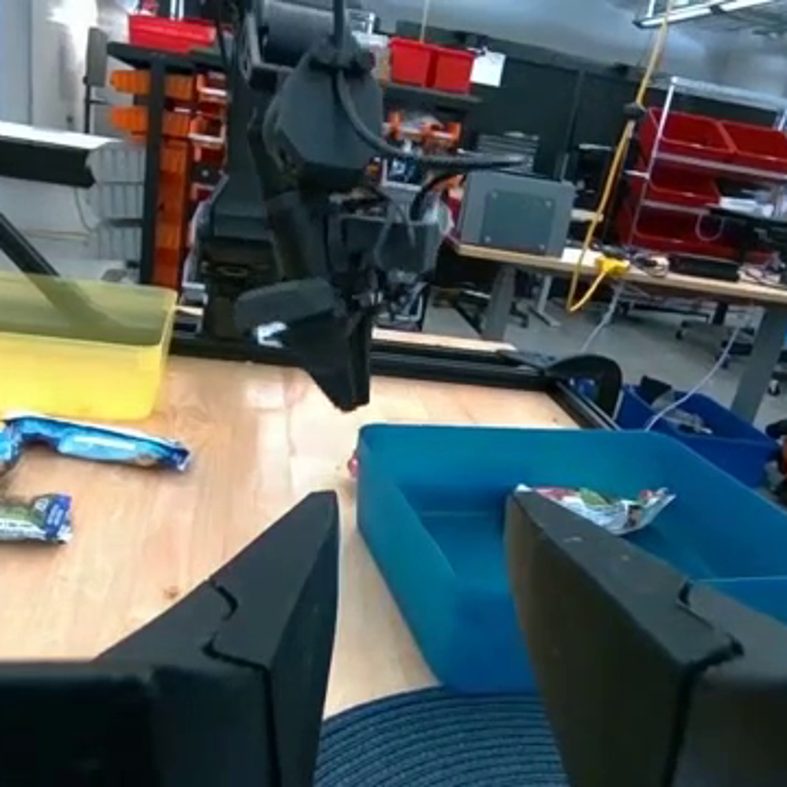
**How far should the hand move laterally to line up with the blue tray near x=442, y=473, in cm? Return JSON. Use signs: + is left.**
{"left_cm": -4.9}

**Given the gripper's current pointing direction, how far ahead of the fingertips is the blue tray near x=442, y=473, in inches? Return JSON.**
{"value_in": 14.2}

